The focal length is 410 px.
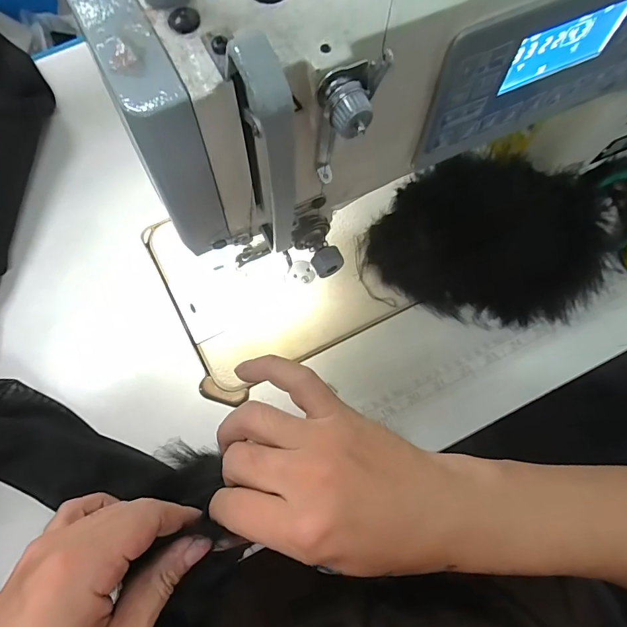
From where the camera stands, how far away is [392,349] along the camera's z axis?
35.9 cm

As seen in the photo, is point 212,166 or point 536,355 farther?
point 536,355

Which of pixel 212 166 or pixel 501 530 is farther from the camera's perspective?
pixel 501 530

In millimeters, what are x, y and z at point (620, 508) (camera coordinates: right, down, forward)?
(159, 103, 218)

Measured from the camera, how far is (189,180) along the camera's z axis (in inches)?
7.20

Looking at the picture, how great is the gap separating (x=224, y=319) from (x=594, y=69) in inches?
11.29

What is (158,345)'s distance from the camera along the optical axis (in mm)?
351

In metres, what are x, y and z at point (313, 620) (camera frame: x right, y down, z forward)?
(-0.001, 0.270, 0.333)

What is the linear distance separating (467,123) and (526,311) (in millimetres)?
200

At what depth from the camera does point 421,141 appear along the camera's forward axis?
22.7cm

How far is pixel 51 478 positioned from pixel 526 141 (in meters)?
0.470

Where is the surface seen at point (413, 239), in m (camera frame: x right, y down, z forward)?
(0.087, -0.063, 0.386)

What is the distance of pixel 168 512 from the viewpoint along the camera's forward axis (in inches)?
8.19

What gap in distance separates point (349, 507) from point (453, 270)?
25.4 centimetres

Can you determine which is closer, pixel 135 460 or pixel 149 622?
pixel 149 622

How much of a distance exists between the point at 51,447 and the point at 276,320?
20.8cm

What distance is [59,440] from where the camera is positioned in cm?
29.7

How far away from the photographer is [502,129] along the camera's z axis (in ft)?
0.826

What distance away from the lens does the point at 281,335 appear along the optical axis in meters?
0.358

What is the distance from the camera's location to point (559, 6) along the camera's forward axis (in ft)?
0.645

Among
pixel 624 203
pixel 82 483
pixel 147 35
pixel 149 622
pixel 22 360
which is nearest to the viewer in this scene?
pixel 147 35

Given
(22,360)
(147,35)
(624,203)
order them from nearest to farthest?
(147,35)
(22,360)
(624,203)

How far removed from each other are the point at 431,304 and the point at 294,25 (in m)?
0.258
